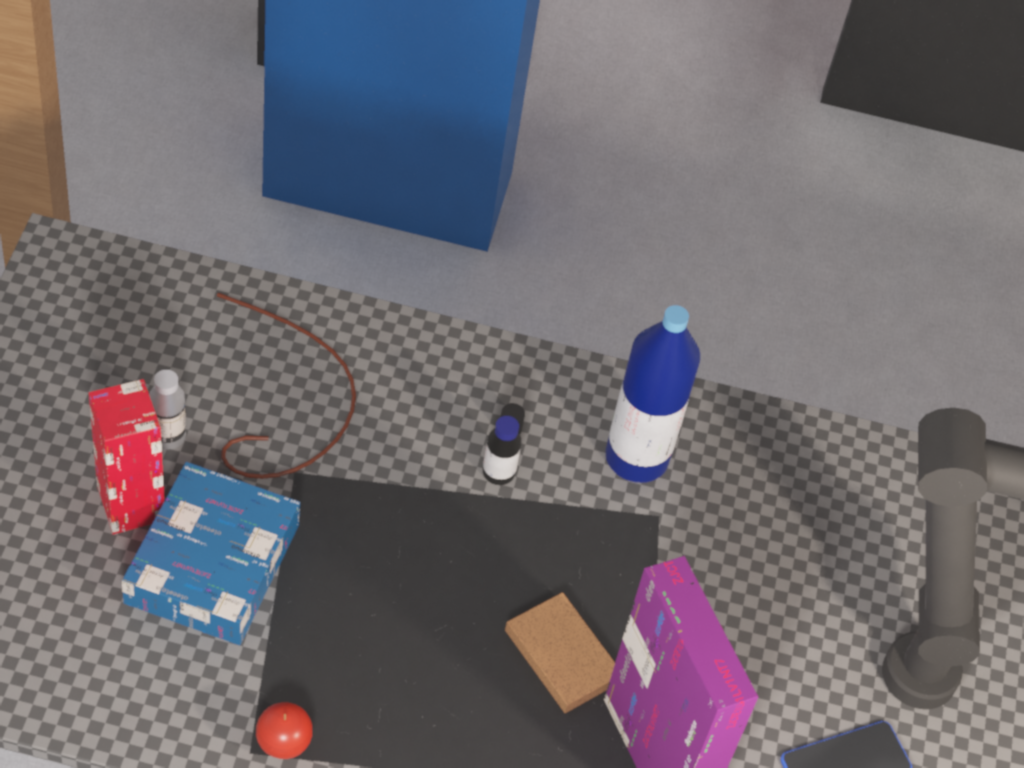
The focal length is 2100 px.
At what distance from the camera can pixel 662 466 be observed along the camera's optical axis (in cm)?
280.2

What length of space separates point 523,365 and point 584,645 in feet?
1.488

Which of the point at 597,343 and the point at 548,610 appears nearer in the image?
the point at 548,610

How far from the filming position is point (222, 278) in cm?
294.1

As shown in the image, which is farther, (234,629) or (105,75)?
(105,75)

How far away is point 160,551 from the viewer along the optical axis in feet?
8.553

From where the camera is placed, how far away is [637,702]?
2.503 m

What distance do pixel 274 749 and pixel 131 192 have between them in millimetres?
1878

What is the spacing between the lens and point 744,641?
269.0cm

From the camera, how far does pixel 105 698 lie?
2546mm

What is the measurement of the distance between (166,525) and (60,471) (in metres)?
0.193

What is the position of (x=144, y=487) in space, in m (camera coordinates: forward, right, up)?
(2.621, -0.458, -0.129)

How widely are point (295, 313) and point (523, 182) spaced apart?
1.398 metres

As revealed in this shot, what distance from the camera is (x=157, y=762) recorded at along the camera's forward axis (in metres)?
2.505

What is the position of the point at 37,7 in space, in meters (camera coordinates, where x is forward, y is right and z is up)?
(3.250, -0.733, 0.582)

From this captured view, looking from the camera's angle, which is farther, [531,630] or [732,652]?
[531,630]

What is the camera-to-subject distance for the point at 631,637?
8.081 ft
